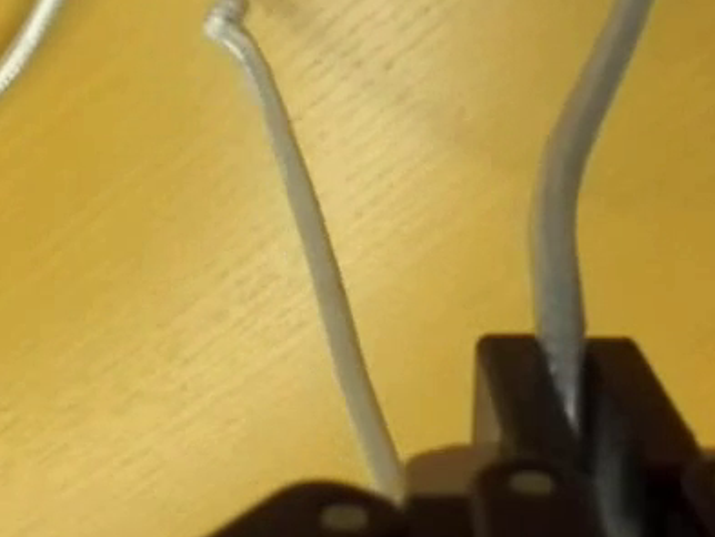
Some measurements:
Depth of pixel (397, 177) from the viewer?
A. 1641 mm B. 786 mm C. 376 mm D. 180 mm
C

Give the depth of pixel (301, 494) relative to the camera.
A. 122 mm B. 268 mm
A

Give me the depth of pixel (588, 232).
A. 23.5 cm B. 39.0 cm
B

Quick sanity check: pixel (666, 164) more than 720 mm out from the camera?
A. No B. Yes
A

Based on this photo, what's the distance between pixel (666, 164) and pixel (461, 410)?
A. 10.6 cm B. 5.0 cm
A

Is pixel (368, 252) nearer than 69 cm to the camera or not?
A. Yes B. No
A

